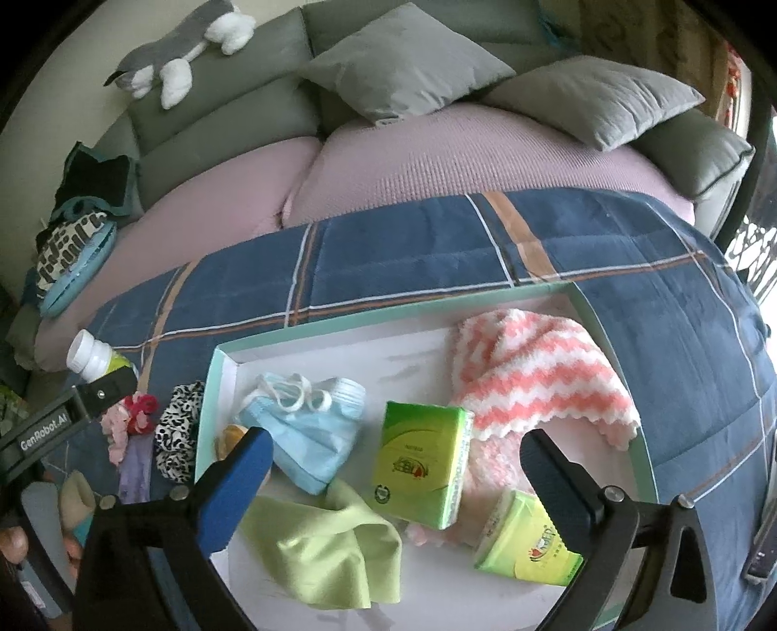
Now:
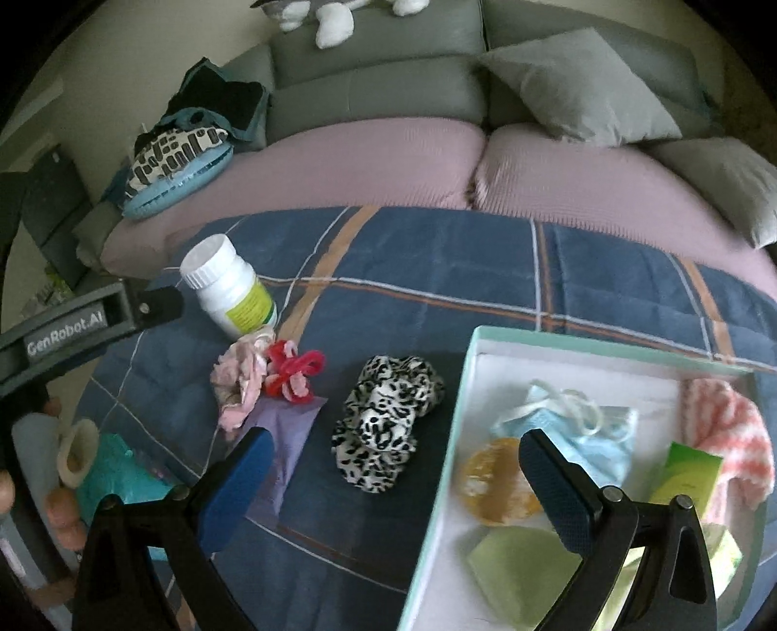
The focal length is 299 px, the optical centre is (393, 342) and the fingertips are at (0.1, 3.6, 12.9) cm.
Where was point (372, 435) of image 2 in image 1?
[162, 441]
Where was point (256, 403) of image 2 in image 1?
[127, 440]
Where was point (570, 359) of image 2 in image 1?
[306, 346]
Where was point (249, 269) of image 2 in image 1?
[106, 348]
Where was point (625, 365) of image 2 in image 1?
[362, 333]
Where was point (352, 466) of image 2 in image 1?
[162, 465]
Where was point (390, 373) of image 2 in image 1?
[177, 397]
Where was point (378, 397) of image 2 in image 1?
[165, 415]
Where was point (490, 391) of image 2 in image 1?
[242, 391]
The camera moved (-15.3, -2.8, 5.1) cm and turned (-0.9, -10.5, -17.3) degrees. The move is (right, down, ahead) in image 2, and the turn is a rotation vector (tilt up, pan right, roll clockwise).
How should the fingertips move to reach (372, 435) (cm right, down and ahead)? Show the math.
Same point in image 1: (162, 441)
Lens distortion: too large to triangulate
Depth by eye ≈ 15.7 cm
Right of the camera ≈ -1.2 cm
Down from the camera ≈ 5.1 cm
Offset = (right, down, depth) − fingertips = (-1.2, 5.1, 15.7) − (0.1, 3.6, 12.9) = (-1.3, 1.5, 2.8) cm
Between the fingers? no
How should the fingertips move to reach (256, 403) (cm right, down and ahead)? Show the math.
Same point in image 1: (127, 440)
Lens distortion: too large to triangulate
Depth by eye ≈ 20.9 cm
Right of the camera ≈ -10.6 cm
Down from the camera ≈ 4.6 cm
Offset = (right, down, depth) − fingertips = (-10.6, 4.6, 20.9) − (0.1, 3.6, 12.9) = (-10.7, 1.0, 8.0) cm
Between the fingers? no
